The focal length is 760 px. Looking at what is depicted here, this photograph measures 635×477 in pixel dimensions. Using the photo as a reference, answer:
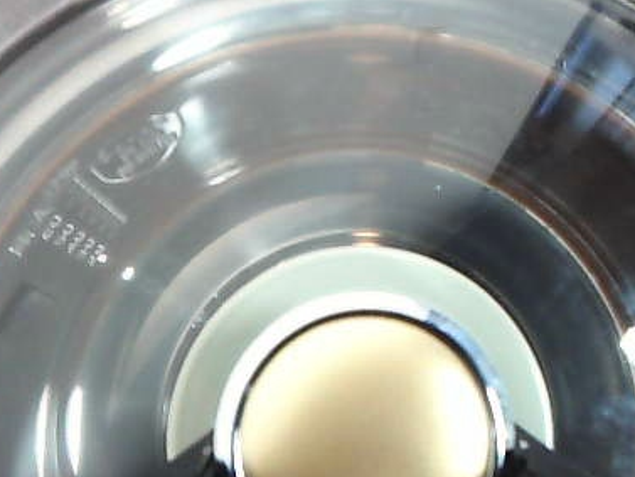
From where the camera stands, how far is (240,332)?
13.4 cm

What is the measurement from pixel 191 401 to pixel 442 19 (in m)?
0.093

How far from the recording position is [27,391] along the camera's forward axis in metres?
0.162

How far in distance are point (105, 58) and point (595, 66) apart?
0.332 ft

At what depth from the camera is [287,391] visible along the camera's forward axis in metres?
0.108

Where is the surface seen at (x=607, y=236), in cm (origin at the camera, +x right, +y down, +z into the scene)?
(6.7, 0.0, 17.5)

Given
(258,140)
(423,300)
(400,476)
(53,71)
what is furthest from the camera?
(258,140)

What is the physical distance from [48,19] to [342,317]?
0.086 m

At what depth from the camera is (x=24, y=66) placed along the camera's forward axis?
151mm

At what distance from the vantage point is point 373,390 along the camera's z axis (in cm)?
10.7

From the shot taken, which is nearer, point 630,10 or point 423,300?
point 423,300

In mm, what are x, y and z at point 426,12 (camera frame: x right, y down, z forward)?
(23, -47, 162)

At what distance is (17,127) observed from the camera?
5.99 inches

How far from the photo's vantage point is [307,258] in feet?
0.475

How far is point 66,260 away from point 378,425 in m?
0.088

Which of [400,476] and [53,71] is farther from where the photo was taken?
[53,71]

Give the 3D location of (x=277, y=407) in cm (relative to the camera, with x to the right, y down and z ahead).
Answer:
(-0.6, 2.4, 10.8)

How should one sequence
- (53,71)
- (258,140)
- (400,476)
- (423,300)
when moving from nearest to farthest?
(400,476) → (423,300) → (53,71) → (258,140)

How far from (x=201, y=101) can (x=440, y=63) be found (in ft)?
0.171

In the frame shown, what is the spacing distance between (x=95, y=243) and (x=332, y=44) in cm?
6.6

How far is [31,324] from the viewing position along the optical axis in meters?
0.162

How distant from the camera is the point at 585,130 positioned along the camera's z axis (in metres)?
0.170
